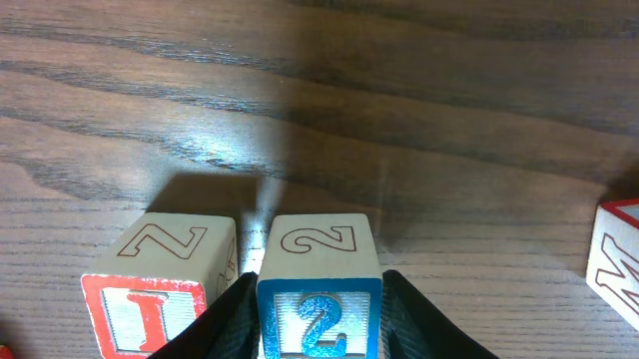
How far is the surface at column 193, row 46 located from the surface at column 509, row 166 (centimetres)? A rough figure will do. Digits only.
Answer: 10
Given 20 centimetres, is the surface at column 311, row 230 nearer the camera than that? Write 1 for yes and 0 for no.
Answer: 1
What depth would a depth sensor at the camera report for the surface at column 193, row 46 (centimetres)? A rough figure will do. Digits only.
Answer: 8
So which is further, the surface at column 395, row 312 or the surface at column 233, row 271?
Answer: surface at column 233, row 271
